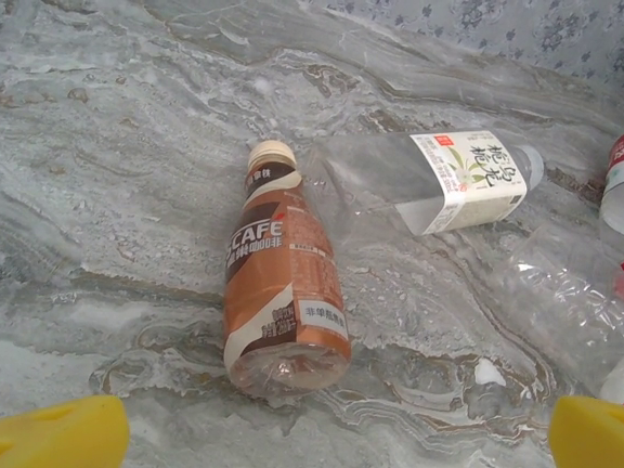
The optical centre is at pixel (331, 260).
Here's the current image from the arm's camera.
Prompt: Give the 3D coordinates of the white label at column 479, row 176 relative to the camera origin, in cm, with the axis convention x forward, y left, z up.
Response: 29.5, -10.3, 5.9

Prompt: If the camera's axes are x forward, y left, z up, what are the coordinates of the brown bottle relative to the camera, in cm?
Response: 18.2, 1.9, -3.0

